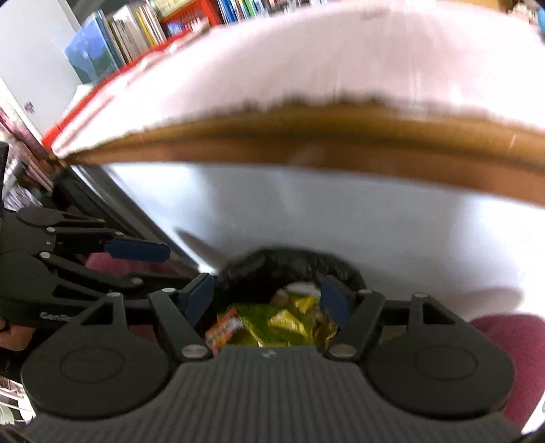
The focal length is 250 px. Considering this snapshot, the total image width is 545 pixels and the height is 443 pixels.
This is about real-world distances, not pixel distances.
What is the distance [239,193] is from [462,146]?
27.0 centimetres

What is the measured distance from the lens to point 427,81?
105 mm

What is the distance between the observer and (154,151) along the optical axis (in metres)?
0.282

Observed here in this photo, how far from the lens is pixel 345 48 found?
16.2 cm

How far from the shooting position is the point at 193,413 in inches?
1.42

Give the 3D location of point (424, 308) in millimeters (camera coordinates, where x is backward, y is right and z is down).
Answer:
(-74, 55, 33)

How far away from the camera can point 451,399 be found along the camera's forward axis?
0.032 metres

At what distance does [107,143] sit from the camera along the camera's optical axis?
0.257m

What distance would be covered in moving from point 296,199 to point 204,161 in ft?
0.365

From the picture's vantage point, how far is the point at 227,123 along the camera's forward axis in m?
0.166

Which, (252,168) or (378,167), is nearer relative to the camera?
(378,167)

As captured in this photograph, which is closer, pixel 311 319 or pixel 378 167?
pixel 378 167

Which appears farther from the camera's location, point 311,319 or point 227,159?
point 311,319

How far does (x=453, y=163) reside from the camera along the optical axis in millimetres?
122

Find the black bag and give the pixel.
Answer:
(290, 264)

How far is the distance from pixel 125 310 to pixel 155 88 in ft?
1.072

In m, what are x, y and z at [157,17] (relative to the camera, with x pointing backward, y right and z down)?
(-0.605, -0.389, -0.691)

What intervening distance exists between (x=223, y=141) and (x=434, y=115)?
0.165m
